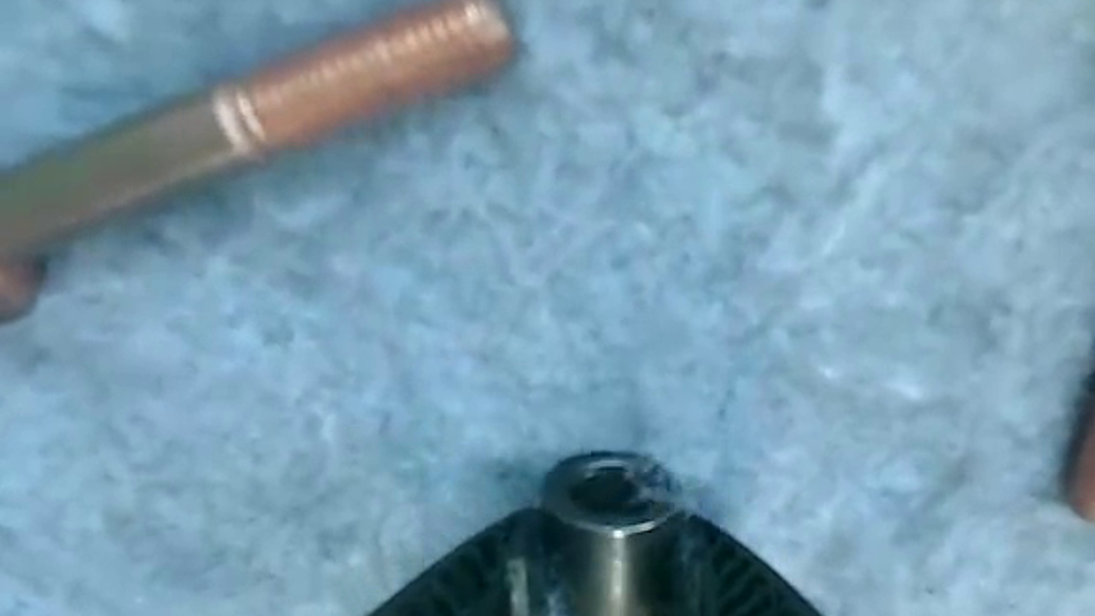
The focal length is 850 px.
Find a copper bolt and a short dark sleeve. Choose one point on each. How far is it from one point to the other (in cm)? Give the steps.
Copper bolt: at (249, 108), depth: about 8.6 cm
Short dark sleeve: at (607, 609), depth: about 10.5 cm
Difference in the image plane: about 6.6 cm
Depth difference = 10.5 - 8.6 = 1.9 cm
Straight-line distance = sqrt(difference in the image plane^2 + depth difference^2) = sqrt(6.6^2 + 1.9^2) = 6.9 cm
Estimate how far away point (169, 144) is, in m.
0.088
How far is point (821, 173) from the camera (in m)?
0.094
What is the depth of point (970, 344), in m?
0.104
